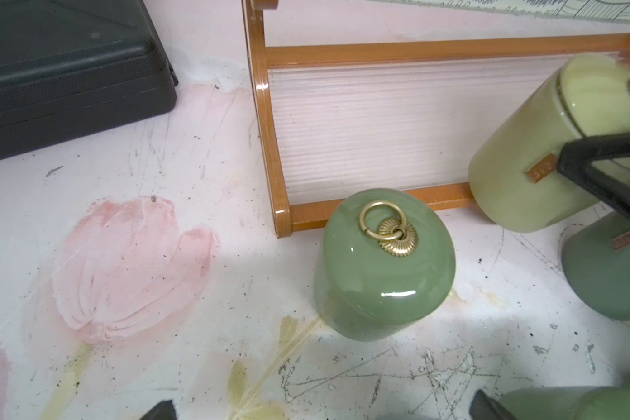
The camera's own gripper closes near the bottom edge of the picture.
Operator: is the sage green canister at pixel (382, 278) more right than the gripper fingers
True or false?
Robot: True
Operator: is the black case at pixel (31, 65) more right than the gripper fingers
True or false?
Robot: False
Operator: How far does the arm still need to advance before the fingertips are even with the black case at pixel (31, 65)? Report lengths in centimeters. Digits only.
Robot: 17.4
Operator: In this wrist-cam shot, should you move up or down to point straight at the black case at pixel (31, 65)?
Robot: up
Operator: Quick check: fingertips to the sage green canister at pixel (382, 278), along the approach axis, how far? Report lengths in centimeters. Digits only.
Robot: 6.6
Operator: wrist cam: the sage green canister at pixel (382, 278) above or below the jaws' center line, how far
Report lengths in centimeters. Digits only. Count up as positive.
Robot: 0.6
